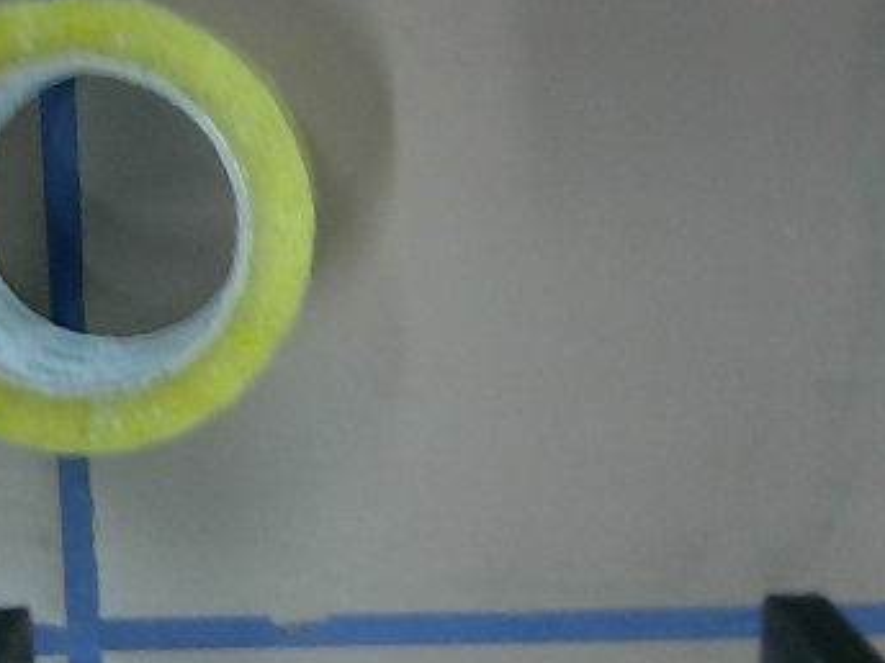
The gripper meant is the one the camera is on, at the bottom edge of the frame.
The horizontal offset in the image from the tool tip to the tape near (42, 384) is 8 centimeters to the left.
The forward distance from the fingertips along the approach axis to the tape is 13 centimeters.
